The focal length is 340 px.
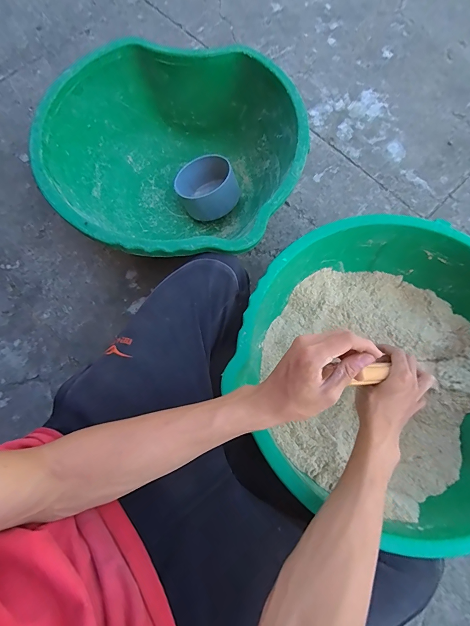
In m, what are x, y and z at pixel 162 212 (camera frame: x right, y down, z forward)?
(-0.161, -0.224, 0.742)

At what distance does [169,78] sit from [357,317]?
23.60 inches

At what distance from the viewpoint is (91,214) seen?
626 mm

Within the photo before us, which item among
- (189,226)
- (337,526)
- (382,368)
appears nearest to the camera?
(337,526)

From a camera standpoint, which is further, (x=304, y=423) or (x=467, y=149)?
(x=467, y=149)

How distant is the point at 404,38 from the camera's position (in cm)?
90.9

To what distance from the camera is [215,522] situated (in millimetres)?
393

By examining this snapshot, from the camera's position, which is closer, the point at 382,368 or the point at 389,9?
the point at 382,368

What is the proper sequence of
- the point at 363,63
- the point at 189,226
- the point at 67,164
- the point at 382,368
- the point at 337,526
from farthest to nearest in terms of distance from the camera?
the point at 363,63
the point at 189,226
the point at 67,164
the point at 382,368
the point at 337,526

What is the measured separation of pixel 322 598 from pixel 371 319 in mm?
422

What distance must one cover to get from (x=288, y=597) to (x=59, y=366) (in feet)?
1.750

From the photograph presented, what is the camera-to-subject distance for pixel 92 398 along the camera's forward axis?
1.373 feet

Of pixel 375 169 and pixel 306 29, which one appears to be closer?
pixel 375 169

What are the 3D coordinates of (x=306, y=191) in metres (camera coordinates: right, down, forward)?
(0.162, -0.276, 0.760)

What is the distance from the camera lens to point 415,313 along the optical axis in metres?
0.605

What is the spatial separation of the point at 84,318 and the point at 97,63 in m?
0.480

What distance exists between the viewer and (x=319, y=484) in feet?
1.520

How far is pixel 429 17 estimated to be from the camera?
0.941 metres

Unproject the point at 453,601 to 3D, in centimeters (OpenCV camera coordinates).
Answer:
(34.6, 45.8, 53.1)

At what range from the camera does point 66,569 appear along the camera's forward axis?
293mm

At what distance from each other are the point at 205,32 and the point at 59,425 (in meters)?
1.039

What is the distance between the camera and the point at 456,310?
592 mm

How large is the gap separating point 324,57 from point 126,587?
1.154 metres
